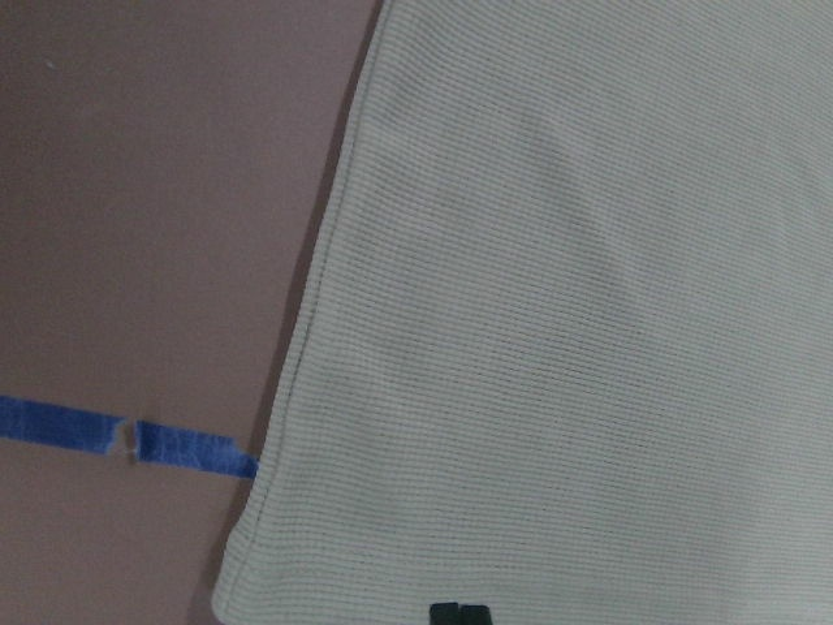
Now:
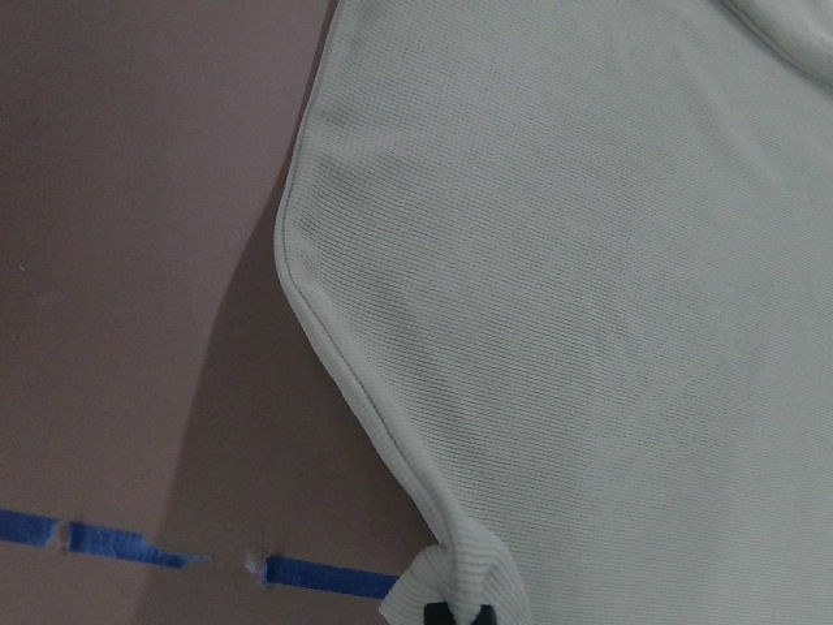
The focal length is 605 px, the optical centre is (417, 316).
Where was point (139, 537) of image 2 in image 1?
[229, 441]
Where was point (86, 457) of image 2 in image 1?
[153, 334]
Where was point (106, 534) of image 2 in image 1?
[185, 437]
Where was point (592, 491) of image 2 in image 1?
[773, 389]
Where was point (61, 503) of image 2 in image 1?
[124, 395]
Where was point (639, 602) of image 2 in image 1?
[824, 524]
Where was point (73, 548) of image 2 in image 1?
[143, 456]
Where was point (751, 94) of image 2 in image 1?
out of view
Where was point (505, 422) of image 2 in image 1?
[673, 300]
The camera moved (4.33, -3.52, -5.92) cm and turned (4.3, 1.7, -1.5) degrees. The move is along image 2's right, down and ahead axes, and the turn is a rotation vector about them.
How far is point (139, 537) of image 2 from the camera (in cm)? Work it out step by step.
In image 1: (229, 441)
Lens distortion: small
Corrected for the turn = (229, 441) rotated by (-4.3, -1.7, 1.5) degrees = (202, 485)
Disparity in x = 202 − 139 = 63 px
Pixels from centre = 202 − 417 = -215 px
Depth = (focal length × move right − pixels from centre × move ahead) ÷ disparity = (605 × 4.33 − (-215) × (-5.92)) ÷ 63 = (2619.65 − 1272.8) ÷ 63 = 1346.85 ÷ 63 = 21.4 cm
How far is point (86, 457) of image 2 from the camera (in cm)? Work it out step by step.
In image 1: (153, 334)
Lens distortion: small
Corrected for the turn = (153, 334) rotated by (-4.3, -1.7, 1.5) degrees = (129, 373)
Disparity in y = 373 − 457 = -84 px
Pixels from centre = 373 − 316 = 57 px
Depth = (focal length × move down − pixels from centre × move ahead) ÷ disparity = (605 × (-3.52) − 57 × (-5.92)) ÷ (-84) = (-2129.6 − (-337.44)) ÷ (-84) = -1792.16 ÷ (-84) = 21.3 cm
